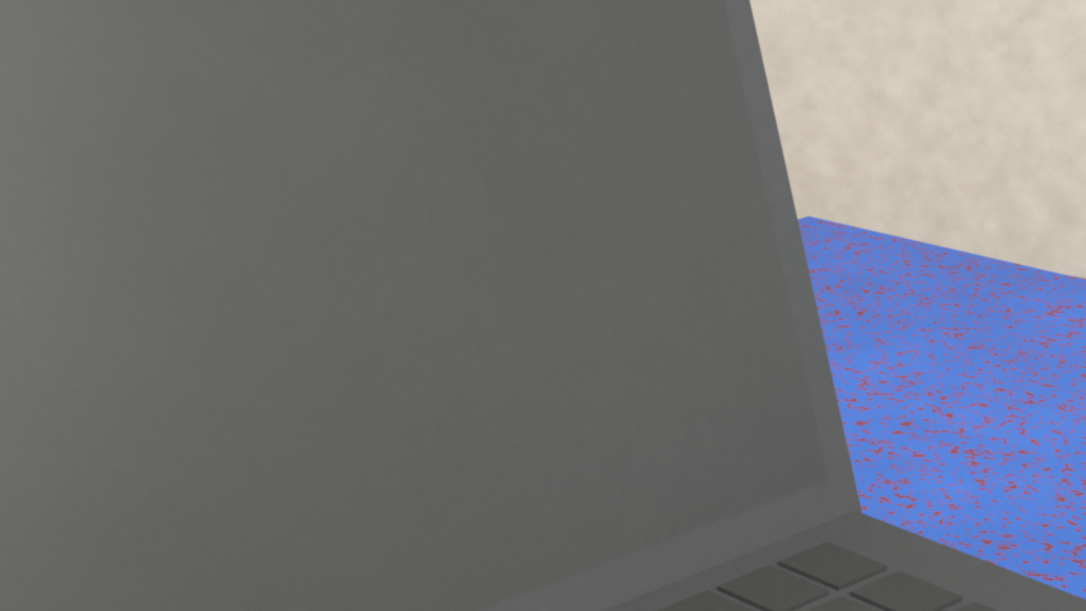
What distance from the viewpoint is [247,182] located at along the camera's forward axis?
1.188 ft

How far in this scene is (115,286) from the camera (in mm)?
342

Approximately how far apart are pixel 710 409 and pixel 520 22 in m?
0.091

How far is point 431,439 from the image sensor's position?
1.252 ft

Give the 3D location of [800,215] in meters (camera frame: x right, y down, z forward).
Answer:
(0.446, -0.156, 3.544)

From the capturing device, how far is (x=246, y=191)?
362 millimetres

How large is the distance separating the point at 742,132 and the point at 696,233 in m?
0.029

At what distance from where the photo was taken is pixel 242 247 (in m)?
0.360

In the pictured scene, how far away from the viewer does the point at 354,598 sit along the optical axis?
36.6 cm

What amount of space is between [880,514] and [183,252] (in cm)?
20.5

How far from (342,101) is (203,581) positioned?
9.2 centimetres

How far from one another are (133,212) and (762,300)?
15.4 centimetres

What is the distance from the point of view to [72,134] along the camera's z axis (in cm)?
34.0

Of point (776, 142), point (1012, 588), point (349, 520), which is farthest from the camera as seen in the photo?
point (776, 142)

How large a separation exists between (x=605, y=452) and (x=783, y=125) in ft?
10.347

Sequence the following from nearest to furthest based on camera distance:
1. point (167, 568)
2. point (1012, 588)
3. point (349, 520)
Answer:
point (167, 568)
point (349, 520)
point (1012, 588)

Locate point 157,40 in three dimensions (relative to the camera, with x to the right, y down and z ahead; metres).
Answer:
(-0.067, -0.046, 0.353)

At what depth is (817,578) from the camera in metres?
0.421

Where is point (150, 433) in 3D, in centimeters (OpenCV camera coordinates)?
(-6.6, 2.1, 34.3)

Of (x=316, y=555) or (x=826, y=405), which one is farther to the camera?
(x=826, y=405)

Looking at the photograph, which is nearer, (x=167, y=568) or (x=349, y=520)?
(x=167, y=568)

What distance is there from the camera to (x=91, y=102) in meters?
0.343

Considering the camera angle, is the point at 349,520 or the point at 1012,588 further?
the point at 1012,588
